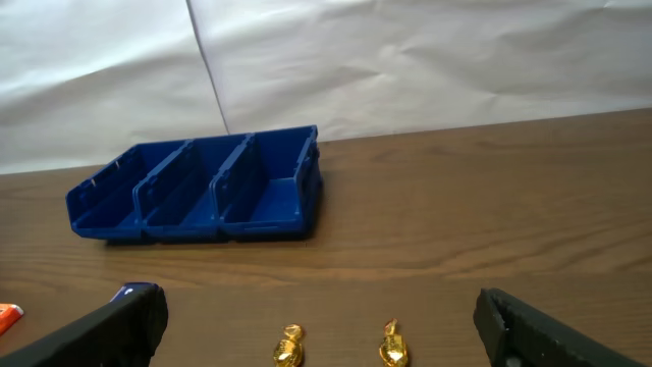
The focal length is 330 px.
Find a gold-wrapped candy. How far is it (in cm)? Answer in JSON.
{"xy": [392, 350], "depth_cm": 24.1}
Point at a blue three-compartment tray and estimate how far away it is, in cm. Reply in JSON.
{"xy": [231, 185], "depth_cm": 40.0}
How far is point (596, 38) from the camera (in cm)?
49.0
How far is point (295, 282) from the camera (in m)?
0.333
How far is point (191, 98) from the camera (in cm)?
59.7
